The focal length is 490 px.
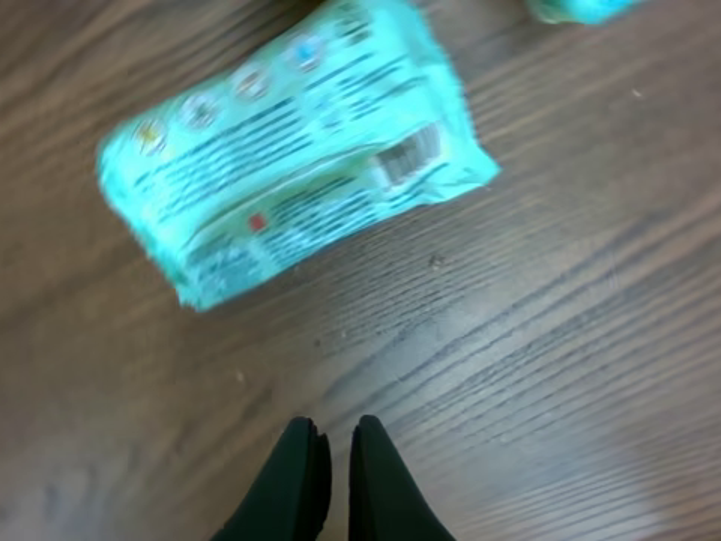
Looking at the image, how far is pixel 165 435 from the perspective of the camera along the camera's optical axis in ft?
0.792

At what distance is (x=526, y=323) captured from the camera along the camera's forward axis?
22.1 cm

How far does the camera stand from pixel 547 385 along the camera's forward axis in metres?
0.234

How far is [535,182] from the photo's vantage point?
19.5cm

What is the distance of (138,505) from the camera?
0.261 metres

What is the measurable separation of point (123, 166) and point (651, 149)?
0.193 m

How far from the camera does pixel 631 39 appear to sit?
176 millimetres

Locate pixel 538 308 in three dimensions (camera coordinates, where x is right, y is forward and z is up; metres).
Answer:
(0.077, 0.218, -0.017)

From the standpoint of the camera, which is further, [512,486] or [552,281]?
[512,486]

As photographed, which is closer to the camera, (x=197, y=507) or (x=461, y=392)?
(x=461, y=392)

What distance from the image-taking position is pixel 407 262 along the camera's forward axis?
0.207 m

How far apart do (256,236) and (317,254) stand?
3.9 centimetres

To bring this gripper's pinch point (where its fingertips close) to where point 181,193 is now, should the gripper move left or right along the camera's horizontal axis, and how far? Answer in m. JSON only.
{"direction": "left", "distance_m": 0.054}

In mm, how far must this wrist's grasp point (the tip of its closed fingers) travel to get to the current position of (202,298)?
105

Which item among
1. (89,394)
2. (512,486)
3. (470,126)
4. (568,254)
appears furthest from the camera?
(512,486)

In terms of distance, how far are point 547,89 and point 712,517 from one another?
245mm

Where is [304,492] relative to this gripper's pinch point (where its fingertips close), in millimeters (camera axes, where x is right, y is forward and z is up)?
(0, -24, 2)

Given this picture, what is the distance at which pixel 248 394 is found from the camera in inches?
9.15

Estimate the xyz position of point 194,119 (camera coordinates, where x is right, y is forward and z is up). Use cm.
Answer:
(-5.5, 15.6, 5.0)

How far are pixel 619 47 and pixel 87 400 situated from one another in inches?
10.74

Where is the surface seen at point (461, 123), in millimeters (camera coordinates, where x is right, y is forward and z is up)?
(34, 169, 50)

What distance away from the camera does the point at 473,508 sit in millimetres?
265

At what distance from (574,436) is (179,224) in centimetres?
21.0

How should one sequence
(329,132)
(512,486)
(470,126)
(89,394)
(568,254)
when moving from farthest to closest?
(512,486)
(89,394)
(568,254)
(470,126)
(329,132)

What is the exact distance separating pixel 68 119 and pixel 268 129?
0.086 metres

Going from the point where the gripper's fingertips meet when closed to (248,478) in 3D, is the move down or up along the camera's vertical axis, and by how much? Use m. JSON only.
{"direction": "down", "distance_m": 0.077}
